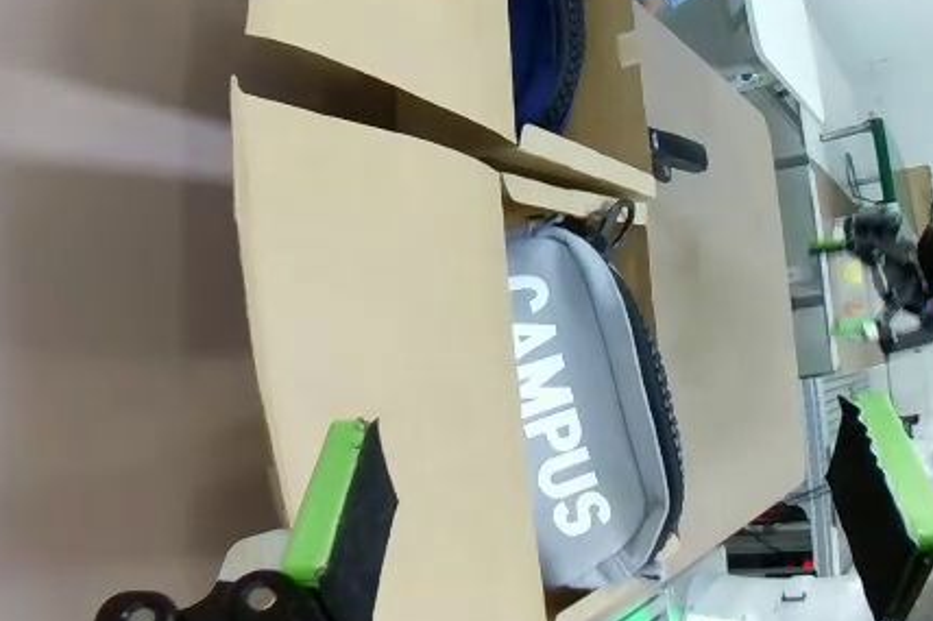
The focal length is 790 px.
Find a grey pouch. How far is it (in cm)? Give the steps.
Pixel: (585, 410)
Edges: (574, 227), (620, 582)
Apparent span = √((620 - 574)² + (582 - 227)²) = 358 px
Real span ≈ 18.9 cm
Depth = focal length × real span / apparent span = 790 × 18.9 / 358 = 41.7 cm
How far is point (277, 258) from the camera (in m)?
0.21
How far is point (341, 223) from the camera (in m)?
0.25
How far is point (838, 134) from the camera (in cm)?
227.4
